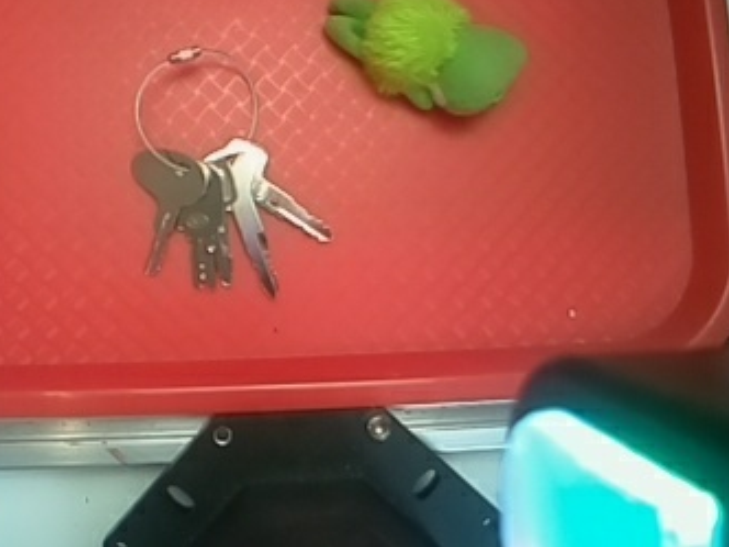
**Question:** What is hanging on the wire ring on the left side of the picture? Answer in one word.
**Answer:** Keys

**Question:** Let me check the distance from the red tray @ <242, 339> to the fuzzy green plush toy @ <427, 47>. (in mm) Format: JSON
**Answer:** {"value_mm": 132}

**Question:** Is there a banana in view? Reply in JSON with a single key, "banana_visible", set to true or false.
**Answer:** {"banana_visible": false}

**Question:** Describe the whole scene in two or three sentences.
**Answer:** A bunch of keys on a wire ring and a green toy with a fuzzy middle lie on a red, textured tray. Below the tray are a metal strip and a black part with screws in it. At the bottom right is a dark object with a bright, glowing cyan face.

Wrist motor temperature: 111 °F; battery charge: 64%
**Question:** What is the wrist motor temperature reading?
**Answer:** 111 °F

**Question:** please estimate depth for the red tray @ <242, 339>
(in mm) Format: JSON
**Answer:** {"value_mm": 287}

